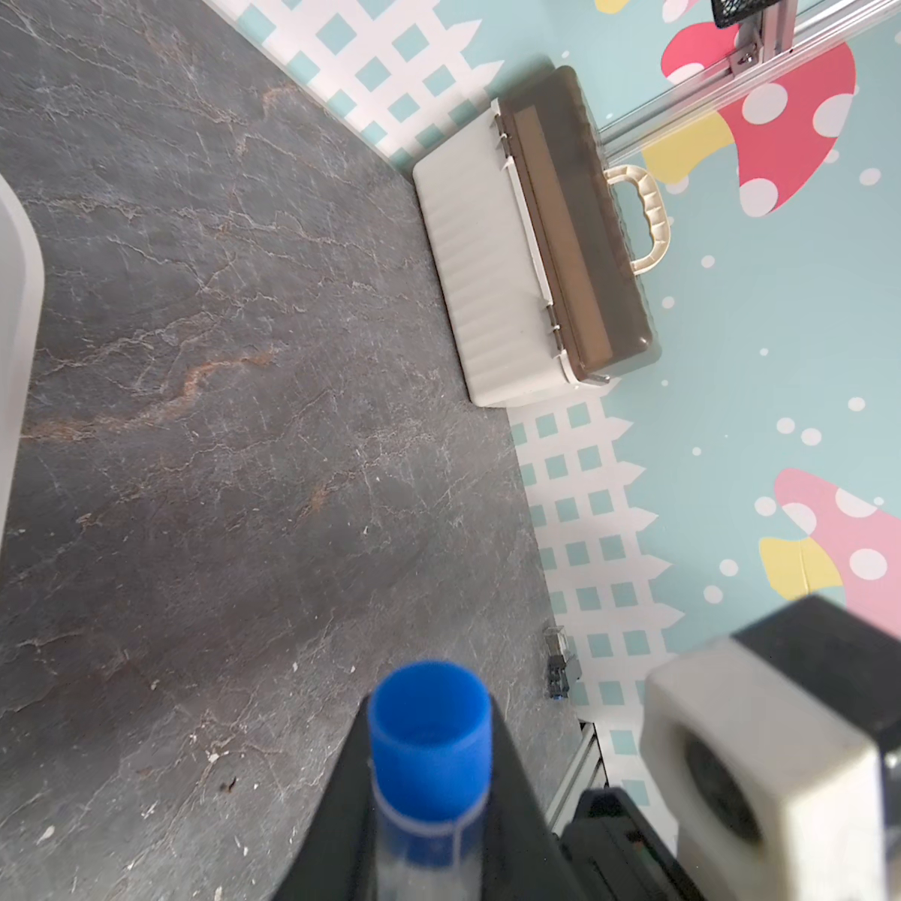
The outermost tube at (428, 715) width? 16 mm
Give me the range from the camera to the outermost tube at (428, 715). 66 mm
